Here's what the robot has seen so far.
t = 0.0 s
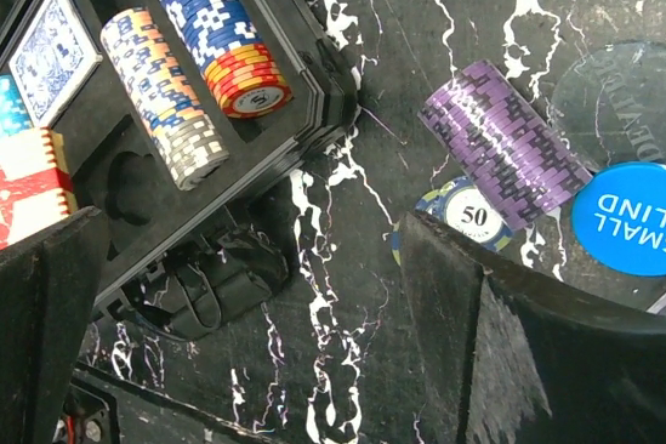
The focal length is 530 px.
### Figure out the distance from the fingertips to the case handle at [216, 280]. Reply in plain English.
Measured from the fingertips, the case handle at [216, 280] is 20.8 cm away.

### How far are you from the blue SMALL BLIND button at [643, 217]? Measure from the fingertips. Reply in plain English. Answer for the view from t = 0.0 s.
The straight-line distance between the gripper tips and the blue SMALL BLIND button at [643, 217] is 17.1 cm.

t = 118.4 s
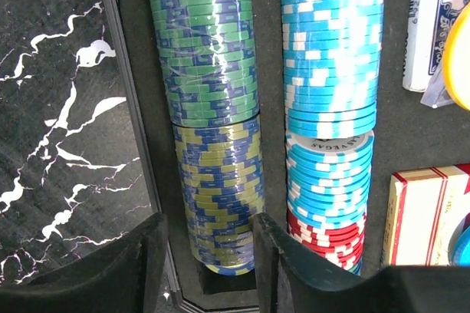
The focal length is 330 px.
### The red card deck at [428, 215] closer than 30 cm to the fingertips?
yes

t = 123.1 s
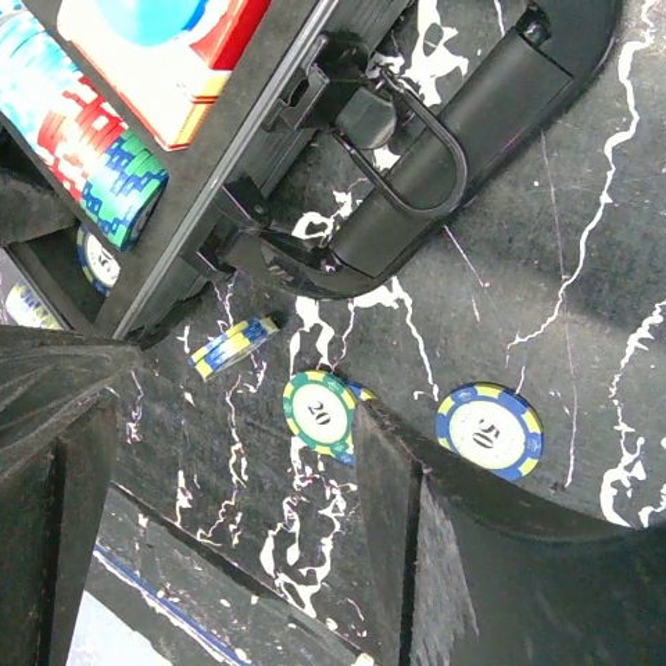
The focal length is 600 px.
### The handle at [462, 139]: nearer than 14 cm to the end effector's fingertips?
yes

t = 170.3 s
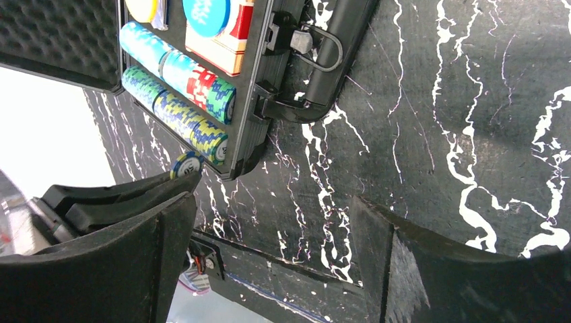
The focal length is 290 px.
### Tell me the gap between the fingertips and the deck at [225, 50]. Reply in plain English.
Straight-line range from the fingertips to the deck at [225, 50]: 15.5 cm.

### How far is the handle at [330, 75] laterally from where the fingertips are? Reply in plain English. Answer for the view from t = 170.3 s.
Measured sideways from the fingers, the position of the handle at [330, 75] is 4.6 cm right.

